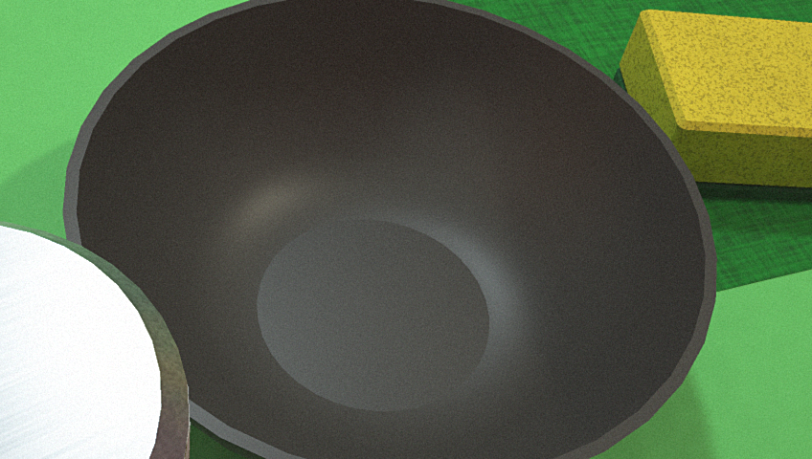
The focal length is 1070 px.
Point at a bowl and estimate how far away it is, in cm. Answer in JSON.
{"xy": [397, 232], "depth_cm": 32.0}
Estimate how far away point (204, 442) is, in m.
0.271
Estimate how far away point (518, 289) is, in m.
0.311
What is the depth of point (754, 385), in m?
0.310
